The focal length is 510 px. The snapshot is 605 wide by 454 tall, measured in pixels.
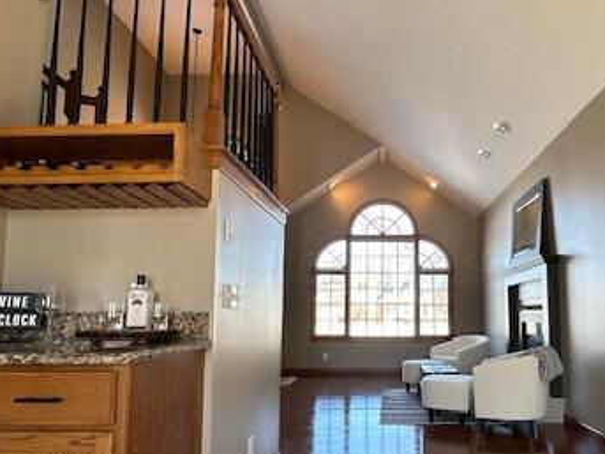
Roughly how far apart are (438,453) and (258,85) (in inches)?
110

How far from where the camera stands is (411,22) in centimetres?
434

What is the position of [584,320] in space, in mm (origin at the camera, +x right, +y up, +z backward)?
(2396, -791, -3988)

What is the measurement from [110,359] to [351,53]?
4832 millimetres

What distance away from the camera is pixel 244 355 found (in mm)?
2634

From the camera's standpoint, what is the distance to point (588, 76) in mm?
3699

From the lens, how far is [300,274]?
912 centimetres

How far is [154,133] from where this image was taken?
1948mm

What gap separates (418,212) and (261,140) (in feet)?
20.1

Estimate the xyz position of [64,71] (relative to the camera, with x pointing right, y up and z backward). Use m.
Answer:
(-1.93, 1.27, -4.76)

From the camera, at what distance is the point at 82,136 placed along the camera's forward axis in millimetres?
2017

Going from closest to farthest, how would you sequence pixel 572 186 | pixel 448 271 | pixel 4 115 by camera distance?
pixel 4 115
pixel 572 186
pixel 448 271

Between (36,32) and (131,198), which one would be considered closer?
(131,198)

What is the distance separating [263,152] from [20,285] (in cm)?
165

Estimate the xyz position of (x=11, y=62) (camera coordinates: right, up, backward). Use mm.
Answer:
(-1232, 696, -2510)

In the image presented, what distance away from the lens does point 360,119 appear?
7570 mm

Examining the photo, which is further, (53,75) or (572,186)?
(572,186)

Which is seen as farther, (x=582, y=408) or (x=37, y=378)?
(x=582, y=408)

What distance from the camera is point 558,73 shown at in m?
3.86

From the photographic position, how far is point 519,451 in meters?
3.46

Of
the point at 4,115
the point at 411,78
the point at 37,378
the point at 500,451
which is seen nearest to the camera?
the point at 37,378

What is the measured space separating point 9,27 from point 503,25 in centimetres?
301

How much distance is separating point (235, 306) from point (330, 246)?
6.81 meters
